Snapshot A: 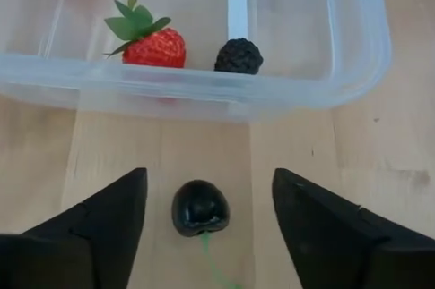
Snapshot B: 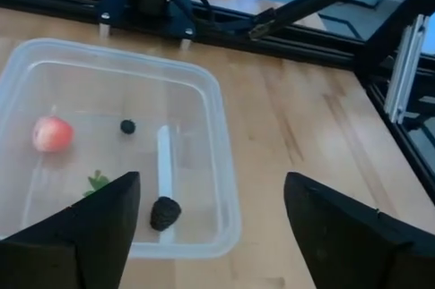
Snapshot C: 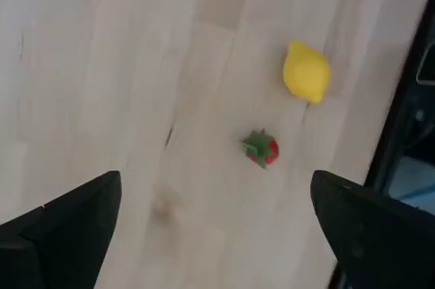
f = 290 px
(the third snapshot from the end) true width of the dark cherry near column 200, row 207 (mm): 25
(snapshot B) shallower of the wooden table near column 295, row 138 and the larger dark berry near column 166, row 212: larger dark berry
